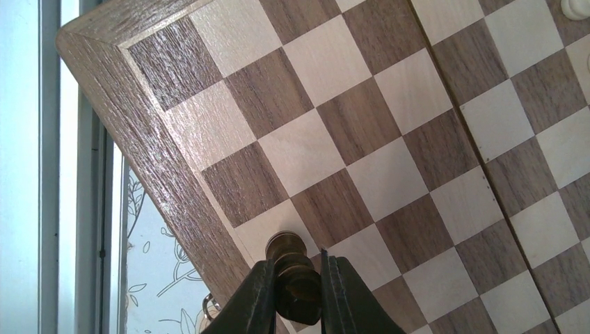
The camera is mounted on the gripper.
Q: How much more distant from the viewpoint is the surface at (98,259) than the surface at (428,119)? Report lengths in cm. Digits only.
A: 3.4
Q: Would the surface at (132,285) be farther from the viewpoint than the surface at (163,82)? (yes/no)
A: yes
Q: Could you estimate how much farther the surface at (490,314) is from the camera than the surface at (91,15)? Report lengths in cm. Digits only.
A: 2.6
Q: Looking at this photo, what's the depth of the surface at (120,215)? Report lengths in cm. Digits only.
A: 16.2
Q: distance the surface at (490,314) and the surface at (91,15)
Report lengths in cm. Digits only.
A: 23.5
